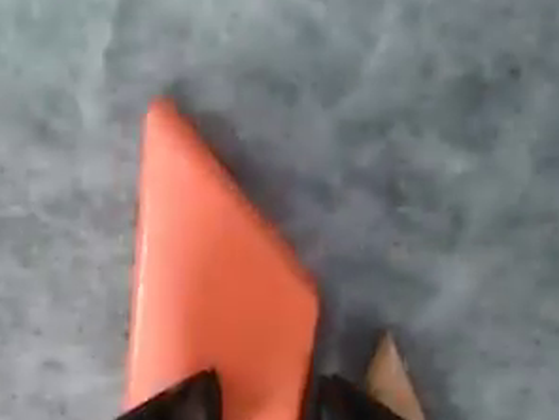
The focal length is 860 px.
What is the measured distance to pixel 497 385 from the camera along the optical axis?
12.4cm

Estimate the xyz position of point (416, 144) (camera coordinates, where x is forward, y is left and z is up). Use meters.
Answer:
(0.113, -0.018, 0.008)

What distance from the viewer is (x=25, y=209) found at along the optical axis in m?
0.118

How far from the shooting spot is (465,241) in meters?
0.117

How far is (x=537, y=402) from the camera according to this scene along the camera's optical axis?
0.410 feet

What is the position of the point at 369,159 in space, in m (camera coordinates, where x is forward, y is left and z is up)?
(0.114, -0.012, 0.007)

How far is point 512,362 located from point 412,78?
0.143 feet

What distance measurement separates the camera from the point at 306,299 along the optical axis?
11.4 cm

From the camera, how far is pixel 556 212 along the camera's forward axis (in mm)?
116

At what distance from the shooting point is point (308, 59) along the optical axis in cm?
11.0

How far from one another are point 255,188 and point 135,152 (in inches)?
0.66

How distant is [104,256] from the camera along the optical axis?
0.392 ft

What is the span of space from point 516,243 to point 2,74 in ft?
0.235

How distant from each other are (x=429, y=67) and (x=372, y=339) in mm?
39

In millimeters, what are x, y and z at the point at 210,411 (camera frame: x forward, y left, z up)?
(111, 9, -26)

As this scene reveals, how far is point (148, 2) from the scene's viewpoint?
108 mm
